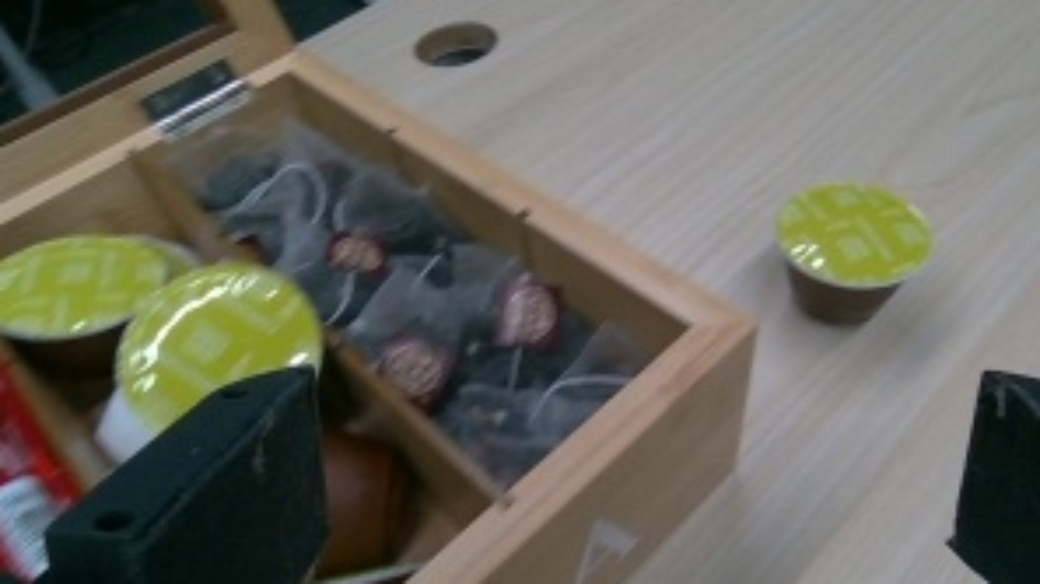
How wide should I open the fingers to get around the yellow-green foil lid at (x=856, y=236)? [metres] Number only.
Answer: 0.052
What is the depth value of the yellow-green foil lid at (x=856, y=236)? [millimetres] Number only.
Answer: 271
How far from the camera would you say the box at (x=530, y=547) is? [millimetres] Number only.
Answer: 173
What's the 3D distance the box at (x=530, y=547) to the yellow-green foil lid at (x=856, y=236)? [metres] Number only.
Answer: 0.172
